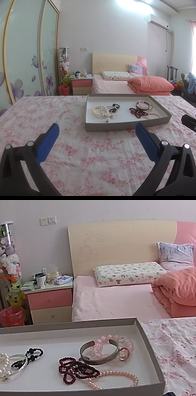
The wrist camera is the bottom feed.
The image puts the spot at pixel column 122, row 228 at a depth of 2.18 metres.
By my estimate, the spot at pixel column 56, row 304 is 2.05 metres from the camera.
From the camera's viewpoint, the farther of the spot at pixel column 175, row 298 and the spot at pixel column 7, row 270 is the spot at pixel column 7, row 270.
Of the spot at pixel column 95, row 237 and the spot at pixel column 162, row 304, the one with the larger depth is the spot at pixel column 95, row 237.
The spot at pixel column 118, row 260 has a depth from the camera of 2.26 metres.
